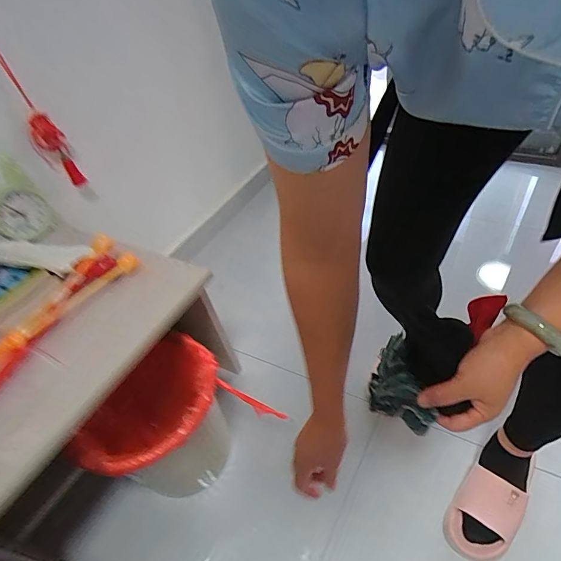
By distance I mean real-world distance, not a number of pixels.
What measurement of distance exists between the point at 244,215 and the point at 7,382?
1147 millimetres

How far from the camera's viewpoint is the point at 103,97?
109.9 cm

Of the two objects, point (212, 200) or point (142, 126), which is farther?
point (212, 200)

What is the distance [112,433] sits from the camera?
80.5cm

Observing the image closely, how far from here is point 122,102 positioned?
1.171 m

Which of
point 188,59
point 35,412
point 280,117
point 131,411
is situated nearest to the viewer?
point 280,117

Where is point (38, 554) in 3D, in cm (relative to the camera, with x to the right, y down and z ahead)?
(-43.9, 50.6, 71.1)

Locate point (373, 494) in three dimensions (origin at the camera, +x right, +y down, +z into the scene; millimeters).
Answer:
(200, 453, 763)

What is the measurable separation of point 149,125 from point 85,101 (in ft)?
0.820

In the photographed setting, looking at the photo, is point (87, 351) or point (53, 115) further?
point (53, 115)

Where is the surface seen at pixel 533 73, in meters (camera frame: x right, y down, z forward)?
(0.151, -0.122, 0.221)

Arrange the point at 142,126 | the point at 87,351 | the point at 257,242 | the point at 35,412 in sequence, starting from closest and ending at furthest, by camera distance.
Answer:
the point at 35,412 → the point at 87,351 → the point at 142,126 → the point at 257,242

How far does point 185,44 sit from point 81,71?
1.677 ft

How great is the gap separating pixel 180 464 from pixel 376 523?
429 mm

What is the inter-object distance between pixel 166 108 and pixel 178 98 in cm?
8.1

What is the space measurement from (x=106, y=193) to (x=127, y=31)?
1.772 ft

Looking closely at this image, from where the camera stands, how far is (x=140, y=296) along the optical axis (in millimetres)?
772

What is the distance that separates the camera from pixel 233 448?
87.0 cm

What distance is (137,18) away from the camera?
1.266m

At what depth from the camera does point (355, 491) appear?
29.88 inches

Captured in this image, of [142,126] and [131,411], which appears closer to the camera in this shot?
[131,411]

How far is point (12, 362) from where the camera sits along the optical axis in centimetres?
61.8

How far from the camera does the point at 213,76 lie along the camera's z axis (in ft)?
4.993
